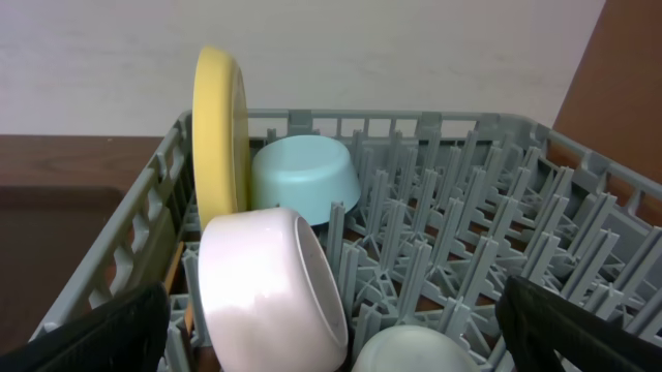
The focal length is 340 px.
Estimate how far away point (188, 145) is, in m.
0.386
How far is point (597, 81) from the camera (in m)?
0.578
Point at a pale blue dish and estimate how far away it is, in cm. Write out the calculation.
Position in the image: (304, 174)
Edges: (252, 180), (357, 180)
Apparent size = 357 − 252 = 105 px
True size ≈ 10.0 cm
Depth = focal length × true size ÷ apparent size = 340 × 10.0 ÷ 105 = 32.4 cm
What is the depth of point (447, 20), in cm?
55.5
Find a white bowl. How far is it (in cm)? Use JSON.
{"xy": [272, 308], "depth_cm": 15.5}
